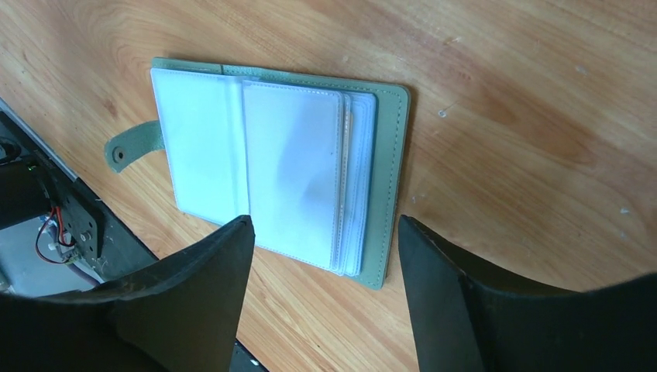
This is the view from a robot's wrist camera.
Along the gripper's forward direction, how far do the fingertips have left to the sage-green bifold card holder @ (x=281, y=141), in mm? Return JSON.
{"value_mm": 39}
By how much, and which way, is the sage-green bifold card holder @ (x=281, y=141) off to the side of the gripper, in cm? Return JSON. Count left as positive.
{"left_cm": 1.6}
